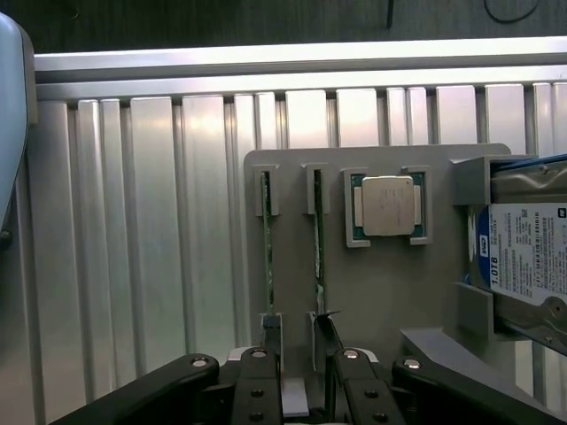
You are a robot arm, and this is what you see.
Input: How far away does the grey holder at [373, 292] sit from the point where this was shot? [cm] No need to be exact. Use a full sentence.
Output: From the viewpoint of this photo, the grey holder at [373, 292] is 27 cm away.
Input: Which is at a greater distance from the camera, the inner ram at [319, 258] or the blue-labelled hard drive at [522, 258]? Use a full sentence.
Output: Of the inner ram at [319, 258] and the blue-labelled hard drive at [522, 258], the camera is farther from the inner ram.
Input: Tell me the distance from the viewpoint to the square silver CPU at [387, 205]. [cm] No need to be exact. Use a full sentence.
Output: The square silver CPU at [387, 205] appears at a camera distance of 25 cm.
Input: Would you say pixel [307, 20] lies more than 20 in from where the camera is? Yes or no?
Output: Yes.
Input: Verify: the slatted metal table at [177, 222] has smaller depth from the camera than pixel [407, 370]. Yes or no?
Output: No.
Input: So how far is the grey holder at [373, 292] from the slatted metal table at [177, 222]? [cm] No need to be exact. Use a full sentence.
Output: Going straight from the grey holder at [373, 292] to the slatted metal table at [177, 222] covers 16 cm.
